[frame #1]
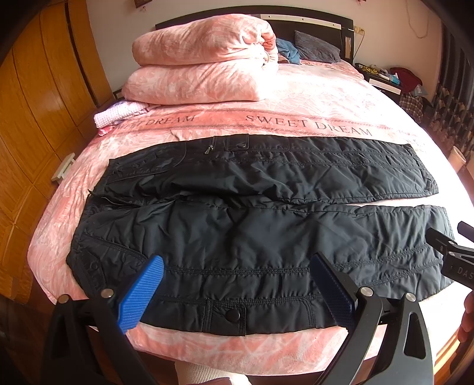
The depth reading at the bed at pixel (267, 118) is 496 millimeters.
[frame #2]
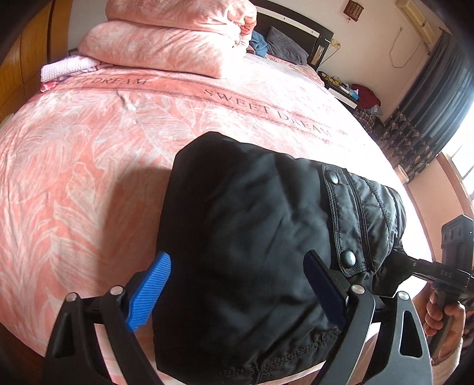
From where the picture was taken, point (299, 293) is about 125 millimeters away.
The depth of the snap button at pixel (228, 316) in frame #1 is 205 millimeters.
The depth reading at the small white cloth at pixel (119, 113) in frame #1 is 607 millimeters.
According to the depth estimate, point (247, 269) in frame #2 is 128 millimeters from the camera.
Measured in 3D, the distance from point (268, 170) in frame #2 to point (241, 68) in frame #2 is 731 millimeters.
